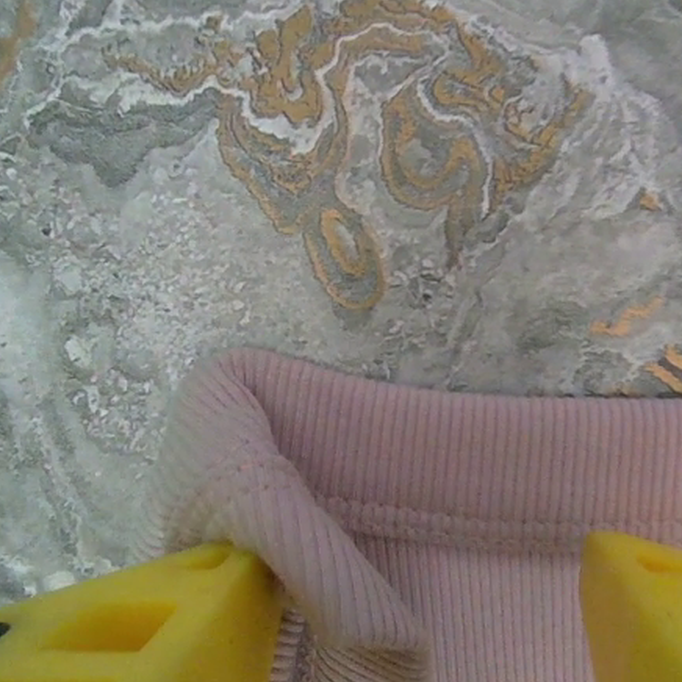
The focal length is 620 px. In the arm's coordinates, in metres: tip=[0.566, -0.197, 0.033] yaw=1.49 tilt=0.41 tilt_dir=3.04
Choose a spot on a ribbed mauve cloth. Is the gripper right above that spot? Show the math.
Ribbed mauve cloth: at (419, 518)
Where the gripper would land: (430, 554)
Offset right in the picture ≈ -0.001 m
Offset up in the picture ≈ 0.006 m
Picture right, in the arm's axes = (cos(yaw), sin(yaw)) = (cos(1.49), sin(1.49)) = (0.081, 0.997)
Picture up, in the arm's axes = (-sin(yaw), cos(yaw)) = (-0.997, 0.081)
Move = offset right × picture right + offset up × picture up = -0.001 × (0.081, 0.997) + 0.006 × (-0.997, 0.081) = (-0.006, -0.001) m
New position = tip + move = (0.566, -0.197) + (-0.006, -0.001) = (0.560, -0.198) m
Distance to move = √((-0.006)² + (-0.001)²) = 0.006 m
Lined up (within 0.02 m)? 0.006 < 0.02, so yes
